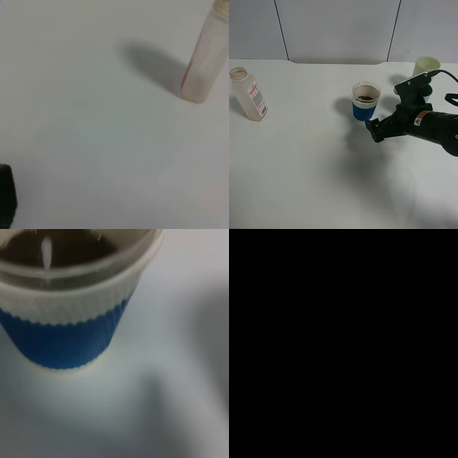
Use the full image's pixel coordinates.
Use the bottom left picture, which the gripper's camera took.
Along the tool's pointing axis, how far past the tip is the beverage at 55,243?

7.1 centimeters

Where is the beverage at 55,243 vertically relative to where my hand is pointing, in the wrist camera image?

Up 6.1 centimeters

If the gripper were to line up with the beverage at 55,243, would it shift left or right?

Left

